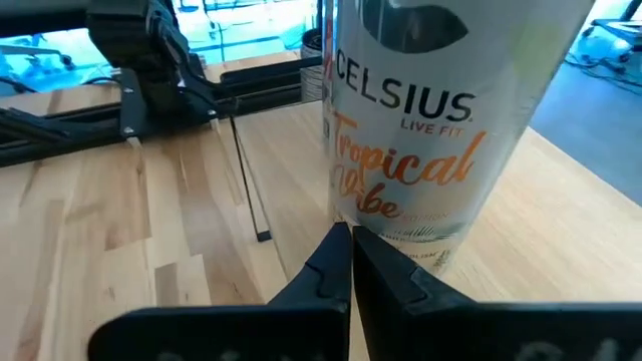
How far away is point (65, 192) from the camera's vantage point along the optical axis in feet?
1.23

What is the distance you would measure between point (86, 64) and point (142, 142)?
264.3 centimetres

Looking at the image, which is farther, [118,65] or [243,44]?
[243,44]

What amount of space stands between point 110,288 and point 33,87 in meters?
2.65

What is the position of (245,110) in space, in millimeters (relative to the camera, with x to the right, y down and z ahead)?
(-124, -105, 491)

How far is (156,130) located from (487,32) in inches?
17.84

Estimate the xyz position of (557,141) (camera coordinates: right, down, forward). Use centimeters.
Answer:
(131.5, -21.9, 184.5)

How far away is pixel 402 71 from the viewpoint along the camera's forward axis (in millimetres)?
70

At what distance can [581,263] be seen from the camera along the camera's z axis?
0.507ft

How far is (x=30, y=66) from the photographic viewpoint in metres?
2.34

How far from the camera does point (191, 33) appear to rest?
8.996 ft

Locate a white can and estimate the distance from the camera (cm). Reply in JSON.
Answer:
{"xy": [421, 130], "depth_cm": 7.8}

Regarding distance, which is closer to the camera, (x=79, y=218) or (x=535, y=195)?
(x=535, y=195)

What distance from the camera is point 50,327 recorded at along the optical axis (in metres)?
0.27

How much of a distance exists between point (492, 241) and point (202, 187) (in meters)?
0.32

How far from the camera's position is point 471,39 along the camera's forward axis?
0.06 m

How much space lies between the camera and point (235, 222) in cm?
35.0

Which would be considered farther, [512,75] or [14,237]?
[14,237]
